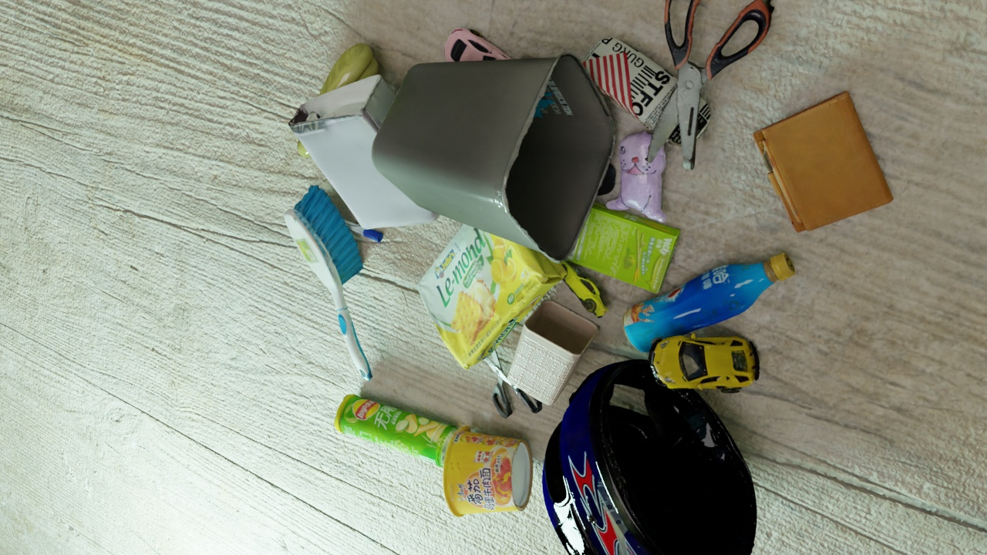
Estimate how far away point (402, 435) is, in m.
1.176
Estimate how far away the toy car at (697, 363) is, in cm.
87.9
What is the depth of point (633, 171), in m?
0.856
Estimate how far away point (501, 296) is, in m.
0.956
